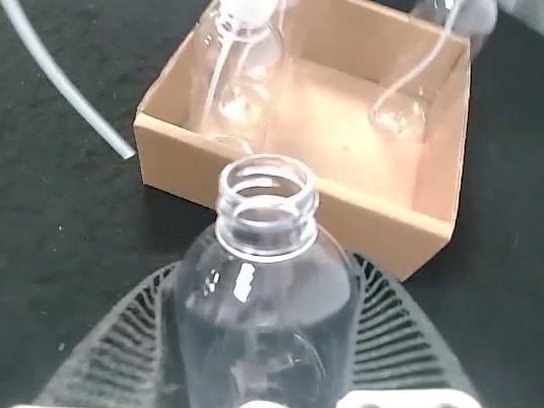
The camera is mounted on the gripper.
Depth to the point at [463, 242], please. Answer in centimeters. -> 26.7 centimeters.
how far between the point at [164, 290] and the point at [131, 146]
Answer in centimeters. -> 17.2 centimeters.
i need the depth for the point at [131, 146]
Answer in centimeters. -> 26.4 centimeters.
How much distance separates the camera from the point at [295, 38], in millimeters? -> 321 millimeters.
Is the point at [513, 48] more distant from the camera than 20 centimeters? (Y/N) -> Y.
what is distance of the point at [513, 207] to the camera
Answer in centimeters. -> 28.7 centimeters.
